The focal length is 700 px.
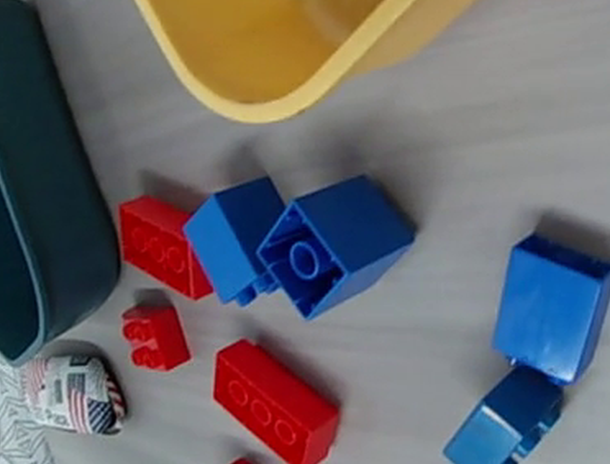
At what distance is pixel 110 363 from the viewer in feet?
1.551

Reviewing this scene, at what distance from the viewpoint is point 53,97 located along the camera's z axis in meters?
0.405

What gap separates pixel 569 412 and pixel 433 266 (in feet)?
0.237

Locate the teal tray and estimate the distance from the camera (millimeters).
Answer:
(13, 169), 363 millimeters

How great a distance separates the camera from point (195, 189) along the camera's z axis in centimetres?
33.7

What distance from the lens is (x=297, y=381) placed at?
0.316 m

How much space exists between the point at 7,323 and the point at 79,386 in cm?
7.6

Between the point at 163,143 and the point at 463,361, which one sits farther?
the point at 163,143

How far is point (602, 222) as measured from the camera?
196 millimetres

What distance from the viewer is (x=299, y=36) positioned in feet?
0.779

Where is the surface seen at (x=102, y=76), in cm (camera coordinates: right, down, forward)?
(-11.8, -8.8, 37.5)

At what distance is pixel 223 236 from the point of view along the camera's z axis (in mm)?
278

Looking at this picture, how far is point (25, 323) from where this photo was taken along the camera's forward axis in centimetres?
48.4

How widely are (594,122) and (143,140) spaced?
243mm

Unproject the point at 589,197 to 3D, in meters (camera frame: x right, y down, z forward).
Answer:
(0.086, -0.011, 0.197)

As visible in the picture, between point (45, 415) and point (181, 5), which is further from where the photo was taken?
point (45, 415)

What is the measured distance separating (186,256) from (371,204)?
11.5 cm

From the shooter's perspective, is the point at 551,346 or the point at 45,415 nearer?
the point at 551,346
